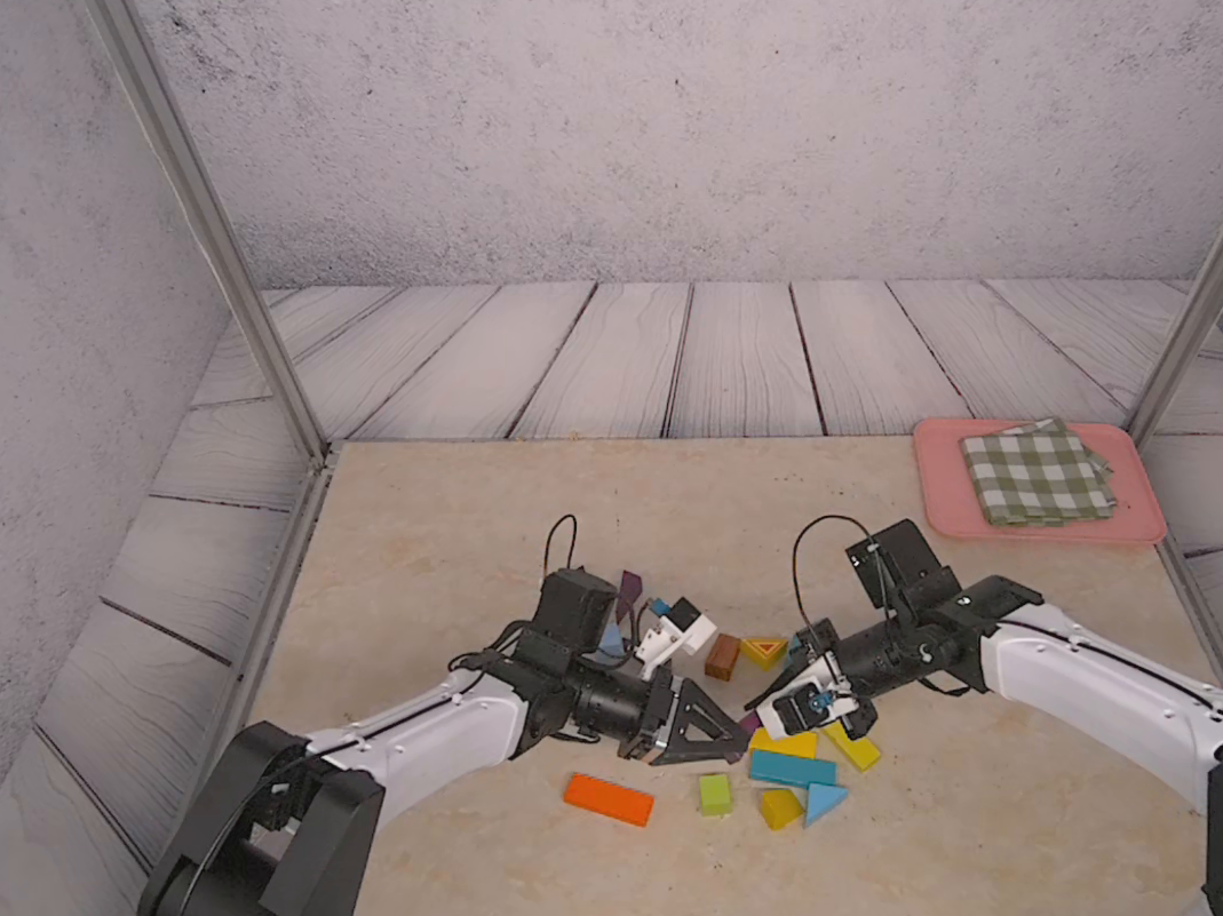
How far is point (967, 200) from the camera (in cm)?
99.8
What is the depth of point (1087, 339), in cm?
114.6
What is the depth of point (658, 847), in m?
0.867
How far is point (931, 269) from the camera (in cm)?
107.1
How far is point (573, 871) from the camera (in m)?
0.856
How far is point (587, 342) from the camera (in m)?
1.151
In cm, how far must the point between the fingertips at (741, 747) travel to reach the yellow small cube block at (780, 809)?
14.4
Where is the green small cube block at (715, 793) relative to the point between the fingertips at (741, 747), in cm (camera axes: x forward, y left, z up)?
10.8, 1.9, -7.7
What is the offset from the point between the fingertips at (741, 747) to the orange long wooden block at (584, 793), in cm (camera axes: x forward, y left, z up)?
14.3, 15.7, -8.8
